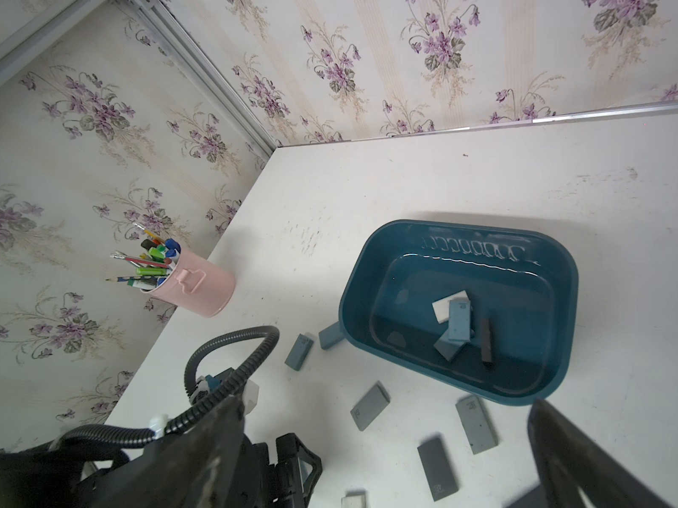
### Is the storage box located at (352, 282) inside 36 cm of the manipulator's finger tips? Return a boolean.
true

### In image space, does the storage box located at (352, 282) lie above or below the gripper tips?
above

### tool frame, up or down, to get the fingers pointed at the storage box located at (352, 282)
down

